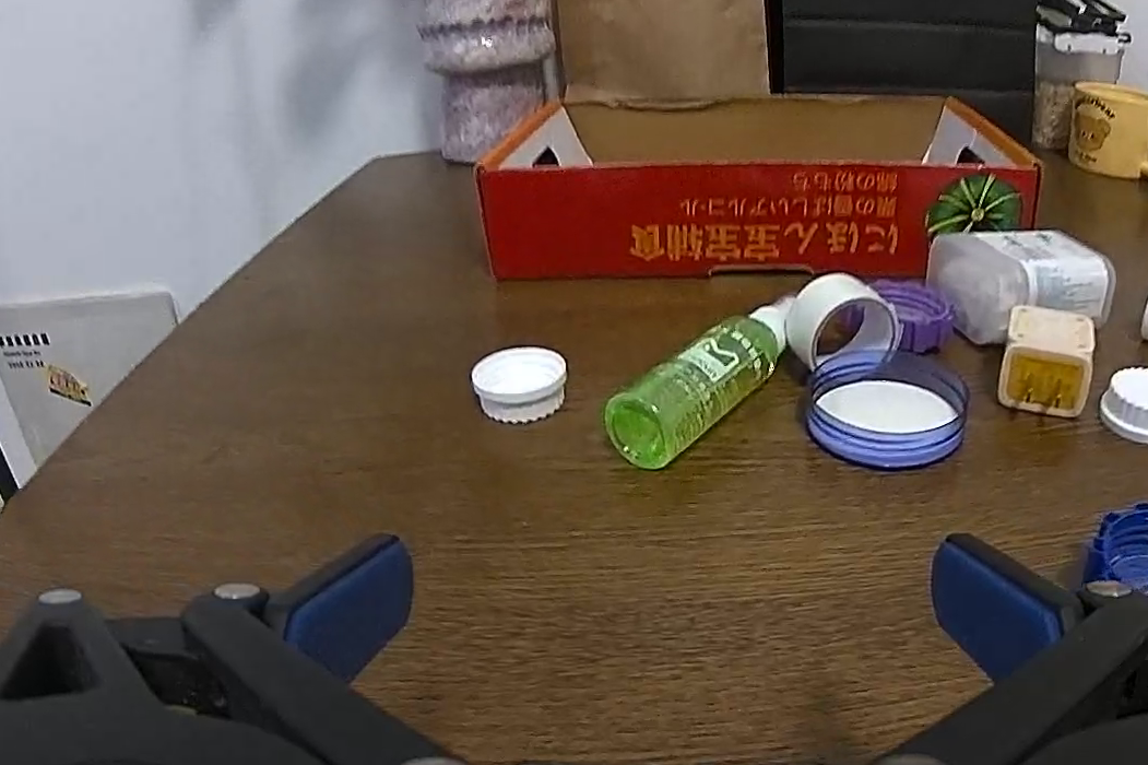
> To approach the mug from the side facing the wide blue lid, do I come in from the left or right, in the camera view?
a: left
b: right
a
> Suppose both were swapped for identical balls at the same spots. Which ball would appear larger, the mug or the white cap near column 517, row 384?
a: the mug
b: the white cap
b
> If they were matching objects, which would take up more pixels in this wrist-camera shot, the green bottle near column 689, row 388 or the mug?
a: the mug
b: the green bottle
b
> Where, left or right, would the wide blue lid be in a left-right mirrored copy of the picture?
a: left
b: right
a
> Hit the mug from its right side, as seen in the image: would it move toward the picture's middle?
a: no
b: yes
b
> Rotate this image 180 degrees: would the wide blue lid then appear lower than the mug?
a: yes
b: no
b
